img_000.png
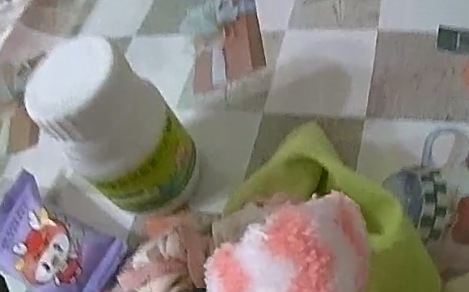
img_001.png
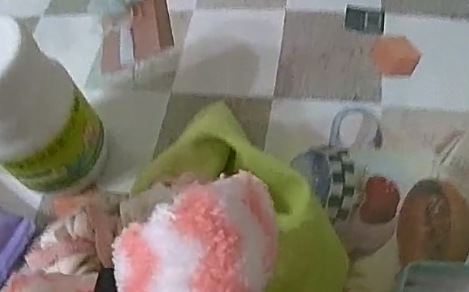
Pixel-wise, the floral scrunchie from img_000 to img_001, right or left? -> left
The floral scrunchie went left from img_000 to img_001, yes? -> yes
